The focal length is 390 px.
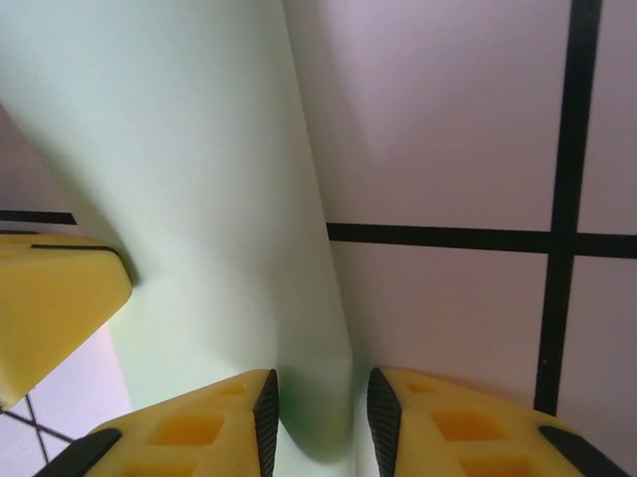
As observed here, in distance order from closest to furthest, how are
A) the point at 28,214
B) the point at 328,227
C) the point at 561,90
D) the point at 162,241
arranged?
the point at 561,90
the point at 328,227
the point at 162,241
the point at 28,214

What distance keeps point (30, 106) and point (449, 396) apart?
13.9cm

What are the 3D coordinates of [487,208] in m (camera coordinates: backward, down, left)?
(-0.071, -0.006, -0.031)

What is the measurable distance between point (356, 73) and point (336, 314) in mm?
50

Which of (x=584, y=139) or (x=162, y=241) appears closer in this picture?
(x=584, y=139)

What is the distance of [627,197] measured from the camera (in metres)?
0.061

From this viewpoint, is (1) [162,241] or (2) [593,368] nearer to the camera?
(2) [593,368]

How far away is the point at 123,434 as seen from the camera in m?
0.063

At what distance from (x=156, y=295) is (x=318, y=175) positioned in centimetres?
6.4

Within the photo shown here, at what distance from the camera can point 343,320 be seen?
0.088 m

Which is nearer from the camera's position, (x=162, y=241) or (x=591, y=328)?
(x=591, y=328)

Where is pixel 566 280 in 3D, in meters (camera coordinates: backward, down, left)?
(-0.068, 0.007, -0.044)

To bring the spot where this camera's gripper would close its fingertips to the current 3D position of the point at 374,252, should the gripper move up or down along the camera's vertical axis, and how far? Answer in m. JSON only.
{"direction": "up", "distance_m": 0.032}

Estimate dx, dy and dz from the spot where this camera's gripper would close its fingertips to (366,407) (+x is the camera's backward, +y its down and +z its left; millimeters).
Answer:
(-2, 6, -10)

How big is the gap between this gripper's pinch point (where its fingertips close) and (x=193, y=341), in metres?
0.043

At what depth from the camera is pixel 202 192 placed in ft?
0.300

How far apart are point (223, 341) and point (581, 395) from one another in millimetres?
81

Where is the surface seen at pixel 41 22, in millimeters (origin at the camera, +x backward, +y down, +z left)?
(-105, -59, 74)

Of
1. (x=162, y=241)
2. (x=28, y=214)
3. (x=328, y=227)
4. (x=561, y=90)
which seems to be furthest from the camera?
(x=28, y=214)

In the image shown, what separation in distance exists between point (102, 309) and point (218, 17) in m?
0.079

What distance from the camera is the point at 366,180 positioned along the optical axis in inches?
3.11

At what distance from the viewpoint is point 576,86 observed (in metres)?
0.060

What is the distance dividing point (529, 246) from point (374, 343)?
3.8 cm

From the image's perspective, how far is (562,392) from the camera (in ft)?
0.242

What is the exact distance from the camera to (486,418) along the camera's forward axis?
0.068 meters

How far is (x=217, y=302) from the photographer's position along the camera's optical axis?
10.2 centimetres

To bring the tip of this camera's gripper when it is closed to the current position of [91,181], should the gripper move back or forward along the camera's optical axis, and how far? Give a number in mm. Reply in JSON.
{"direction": "forward", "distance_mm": 21}
